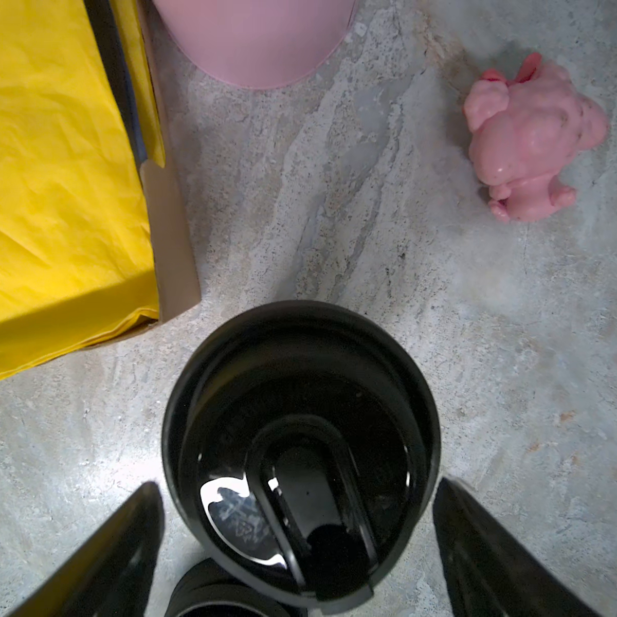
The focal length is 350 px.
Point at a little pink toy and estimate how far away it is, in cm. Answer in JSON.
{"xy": [531, 139], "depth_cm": 14.8}
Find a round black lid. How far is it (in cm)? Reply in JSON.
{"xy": [302, 384], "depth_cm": 9.3}
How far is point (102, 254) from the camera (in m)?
0.159
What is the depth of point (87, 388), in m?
0.202
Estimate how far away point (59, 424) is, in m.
0.205
